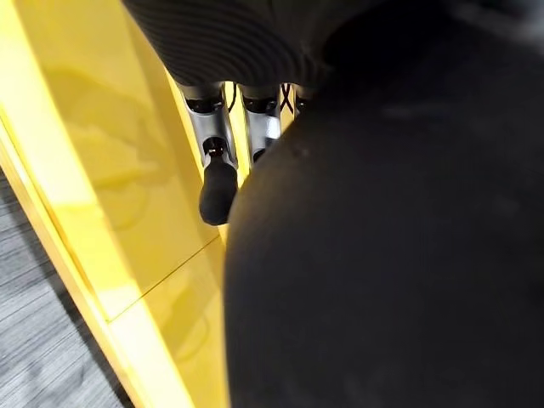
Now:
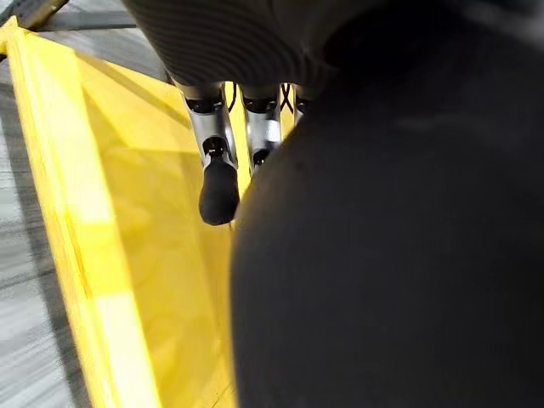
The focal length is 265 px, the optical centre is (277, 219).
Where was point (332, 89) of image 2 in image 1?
on the gripper
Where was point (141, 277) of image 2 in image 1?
[73, 120]
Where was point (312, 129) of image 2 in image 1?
on the gripper
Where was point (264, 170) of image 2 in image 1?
on the gripper
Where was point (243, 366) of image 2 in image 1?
on the gripper
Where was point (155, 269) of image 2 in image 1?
[92, 114]
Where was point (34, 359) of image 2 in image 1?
out of view
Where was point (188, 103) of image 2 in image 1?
on the gripper
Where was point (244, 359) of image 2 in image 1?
on the gripper
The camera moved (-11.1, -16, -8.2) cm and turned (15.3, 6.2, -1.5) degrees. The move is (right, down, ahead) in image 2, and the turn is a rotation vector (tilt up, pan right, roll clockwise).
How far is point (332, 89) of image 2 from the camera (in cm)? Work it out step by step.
Match in image 1: it moves with the camera, so can't triangulate
Estimated depth ≈ 6.6 cm
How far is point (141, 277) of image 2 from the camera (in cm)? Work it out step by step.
Match in image 1: (73, 120)
Lens distortion: small
With the camera's turn undone = (73, 120) rotated by (-15.3, -6.2, 1.5) degrees = (41, 184)
Shift in x = 41 − 141 = -100 px
Pixels from centre = 41 − 277 = -236 px
Depth = (focal length × move right − pixels from centre × move ahead) / shift = (265 × (-11.1) − (-236) × (-8.2)) / (-100) = (-2941.5 − 1935.2) / (-100) = -4876.7 / (-100) = 48.8 cm
